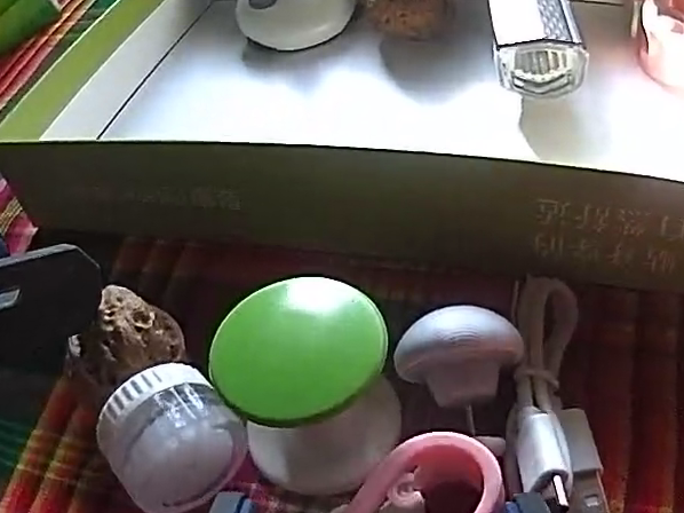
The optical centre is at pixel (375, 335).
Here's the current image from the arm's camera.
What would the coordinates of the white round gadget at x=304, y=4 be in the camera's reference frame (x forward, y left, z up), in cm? (23.3, 2.4, 11.9)
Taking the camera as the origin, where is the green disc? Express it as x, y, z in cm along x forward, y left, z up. (12.7, 1.3, -0.2)
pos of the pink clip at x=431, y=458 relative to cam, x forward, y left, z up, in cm (12.3, -1.1, -2.2)
